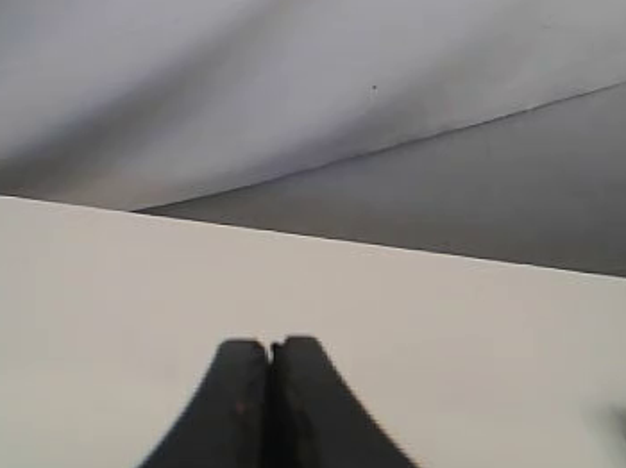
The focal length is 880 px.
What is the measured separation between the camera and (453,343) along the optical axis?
606 mm

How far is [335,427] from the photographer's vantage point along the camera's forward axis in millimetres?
91

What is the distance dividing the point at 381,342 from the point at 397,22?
1.408 feet

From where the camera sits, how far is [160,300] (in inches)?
23.01

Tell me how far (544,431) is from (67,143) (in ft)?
1.94

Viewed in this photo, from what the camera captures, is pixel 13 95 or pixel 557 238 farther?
pixel 557 238

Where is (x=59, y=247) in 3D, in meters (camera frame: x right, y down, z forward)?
(-0.183, 0.010, 0.629)

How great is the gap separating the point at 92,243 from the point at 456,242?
0.51 m

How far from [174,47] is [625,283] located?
481 millimetres

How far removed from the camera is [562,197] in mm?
1024

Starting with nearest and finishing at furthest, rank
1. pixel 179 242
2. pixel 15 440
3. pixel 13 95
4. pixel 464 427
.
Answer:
pixel 15 440 < pixel 464 427 < pixel 179 242 < pixel 13 95

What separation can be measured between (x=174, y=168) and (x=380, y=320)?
15.90 inches

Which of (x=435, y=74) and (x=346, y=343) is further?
(x=435, y=74)

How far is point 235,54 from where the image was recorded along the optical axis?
898 mm

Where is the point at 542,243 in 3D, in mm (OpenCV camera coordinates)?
(268, 11, 1051)

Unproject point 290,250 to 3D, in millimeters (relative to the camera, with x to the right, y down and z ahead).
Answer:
(-18, 13, 692)

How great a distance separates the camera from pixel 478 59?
93.3 cm

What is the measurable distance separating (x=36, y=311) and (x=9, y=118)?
1.364ft

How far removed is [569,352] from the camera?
0.62 meters

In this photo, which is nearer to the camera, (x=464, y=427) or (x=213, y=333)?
(x=464, y=427)

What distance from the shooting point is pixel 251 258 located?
0.67m

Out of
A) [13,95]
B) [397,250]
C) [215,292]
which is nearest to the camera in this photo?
[215,292]

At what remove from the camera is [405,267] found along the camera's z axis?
0.70m
